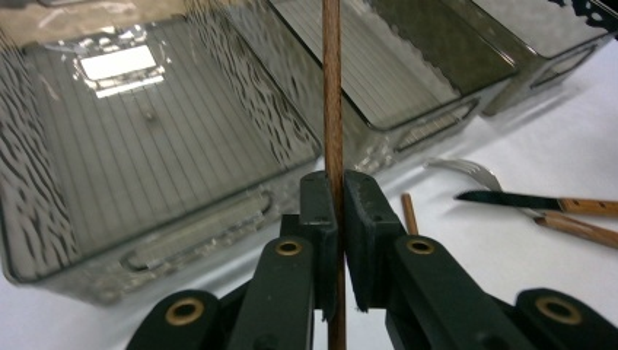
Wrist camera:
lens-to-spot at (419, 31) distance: 32.5 cm
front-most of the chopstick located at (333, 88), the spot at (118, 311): The chopstick located at (333, 88)
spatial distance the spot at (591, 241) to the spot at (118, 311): 36.8 cm
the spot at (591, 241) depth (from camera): 27.0 cm
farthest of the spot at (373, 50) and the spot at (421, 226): The spot at (373, 50)
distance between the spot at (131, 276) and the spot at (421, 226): 20.6 cm
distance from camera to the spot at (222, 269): 21.6 cm
